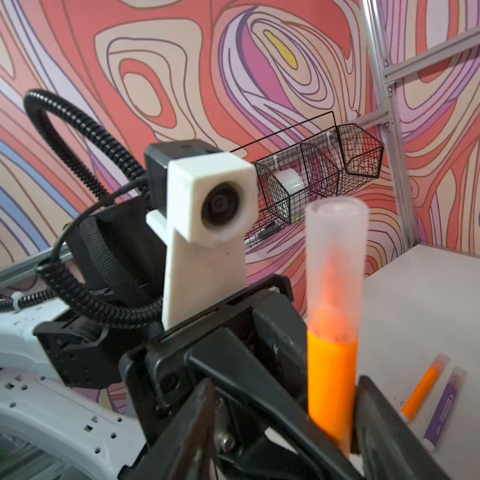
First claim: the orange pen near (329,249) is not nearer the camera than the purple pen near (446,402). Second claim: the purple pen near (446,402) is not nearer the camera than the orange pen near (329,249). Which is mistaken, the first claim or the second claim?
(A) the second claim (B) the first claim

(B) the first claim

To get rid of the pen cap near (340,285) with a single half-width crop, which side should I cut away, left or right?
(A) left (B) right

(B) right

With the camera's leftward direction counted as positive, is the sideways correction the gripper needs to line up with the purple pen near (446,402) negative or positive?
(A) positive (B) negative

(B) negative

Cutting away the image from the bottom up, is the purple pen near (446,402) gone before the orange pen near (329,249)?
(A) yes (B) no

(A) yes

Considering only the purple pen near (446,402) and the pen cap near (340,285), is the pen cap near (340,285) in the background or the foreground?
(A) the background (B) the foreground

(B) the foreground

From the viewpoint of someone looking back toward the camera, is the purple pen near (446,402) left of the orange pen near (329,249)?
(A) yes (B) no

(A) yes

